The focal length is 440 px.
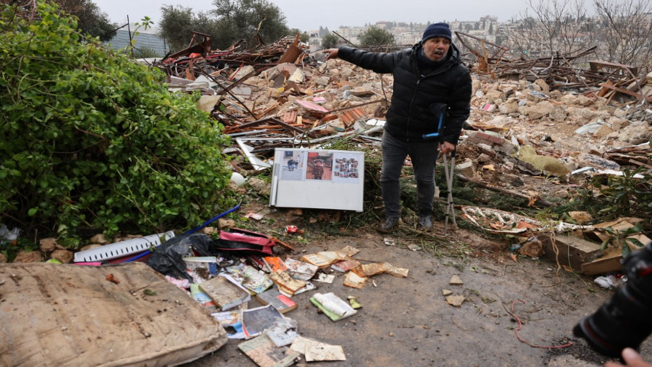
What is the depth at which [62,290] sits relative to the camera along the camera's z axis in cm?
258

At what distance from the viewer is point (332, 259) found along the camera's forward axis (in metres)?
3.77

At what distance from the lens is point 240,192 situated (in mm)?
4883

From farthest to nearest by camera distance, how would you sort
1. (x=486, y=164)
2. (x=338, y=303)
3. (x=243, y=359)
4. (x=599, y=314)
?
(x=486, y=164) → (x=338, y=303) → (x=243, y=359) → (x=599, y=314)

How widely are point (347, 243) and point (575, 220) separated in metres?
2.52

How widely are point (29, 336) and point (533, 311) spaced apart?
3189mm

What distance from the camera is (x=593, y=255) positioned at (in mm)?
3820

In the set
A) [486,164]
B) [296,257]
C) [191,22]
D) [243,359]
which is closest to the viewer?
[243,359]

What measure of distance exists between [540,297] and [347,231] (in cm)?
179

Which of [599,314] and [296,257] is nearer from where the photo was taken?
[599,314]

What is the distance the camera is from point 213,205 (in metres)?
4.25

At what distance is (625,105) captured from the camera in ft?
39.2

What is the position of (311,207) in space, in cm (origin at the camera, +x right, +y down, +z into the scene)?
(-14, 24, 440)

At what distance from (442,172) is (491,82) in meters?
10.1

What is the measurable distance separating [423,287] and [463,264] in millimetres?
597

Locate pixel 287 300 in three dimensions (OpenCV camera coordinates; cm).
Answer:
(-27, 83, 316)

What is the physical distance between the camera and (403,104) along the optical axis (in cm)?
400

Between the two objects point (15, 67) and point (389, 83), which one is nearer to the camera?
point (15, 67)

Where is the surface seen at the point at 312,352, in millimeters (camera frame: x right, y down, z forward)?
(-80, 1003, 2641)

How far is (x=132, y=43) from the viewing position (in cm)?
399

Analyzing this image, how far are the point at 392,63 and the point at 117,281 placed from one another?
2901 mm

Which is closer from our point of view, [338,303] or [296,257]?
[338,303]

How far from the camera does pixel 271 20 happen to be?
1148 inches
